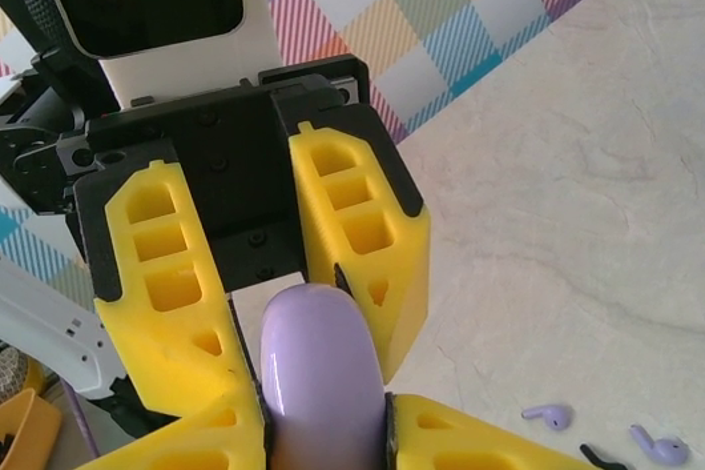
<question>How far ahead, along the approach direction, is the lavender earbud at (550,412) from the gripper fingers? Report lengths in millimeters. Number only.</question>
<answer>208</answer>
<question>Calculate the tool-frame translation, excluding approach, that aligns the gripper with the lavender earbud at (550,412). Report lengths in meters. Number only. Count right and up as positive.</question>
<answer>(0.159, -0.210)</answer>
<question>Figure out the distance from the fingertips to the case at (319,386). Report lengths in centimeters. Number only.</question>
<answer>1.8</answer>
